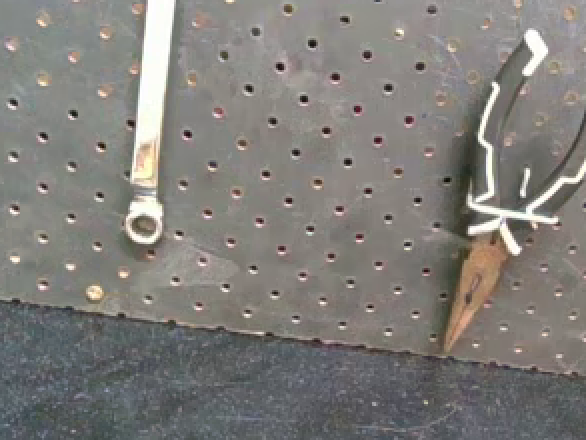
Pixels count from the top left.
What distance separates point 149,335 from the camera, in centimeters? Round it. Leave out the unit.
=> 35
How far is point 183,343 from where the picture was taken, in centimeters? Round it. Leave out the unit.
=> 35
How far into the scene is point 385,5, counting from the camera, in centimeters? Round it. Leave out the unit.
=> 31
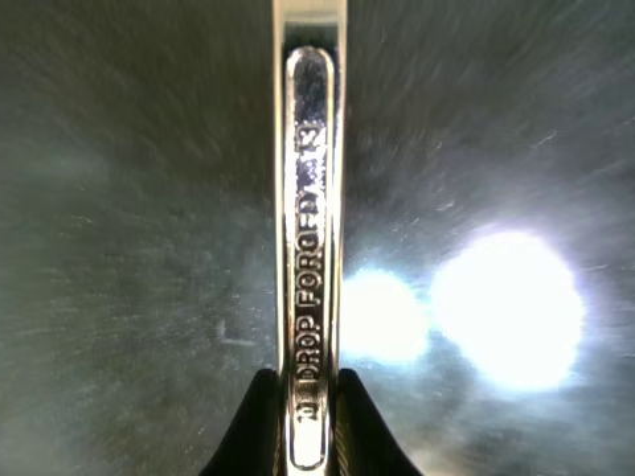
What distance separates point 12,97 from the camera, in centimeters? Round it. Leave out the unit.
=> 21
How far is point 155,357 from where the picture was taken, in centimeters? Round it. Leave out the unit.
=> 23
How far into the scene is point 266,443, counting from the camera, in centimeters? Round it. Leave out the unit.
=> 8
